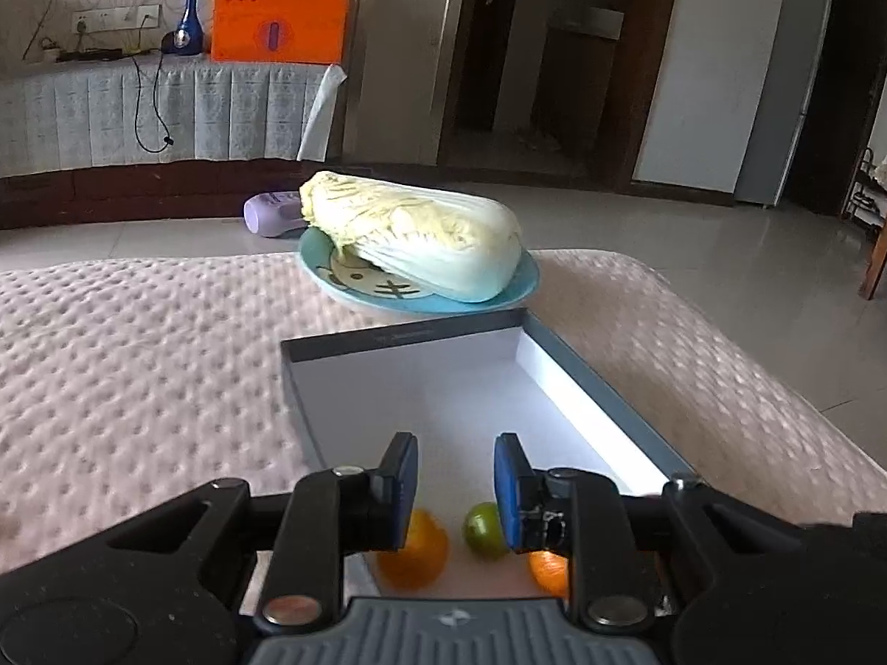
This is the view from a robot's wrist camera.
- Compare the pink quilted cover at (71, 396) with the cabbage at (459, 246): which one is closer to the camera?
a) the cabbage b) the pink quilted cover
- b)
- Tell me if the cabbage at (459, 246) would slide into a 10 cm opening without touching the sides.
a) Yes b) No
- a)
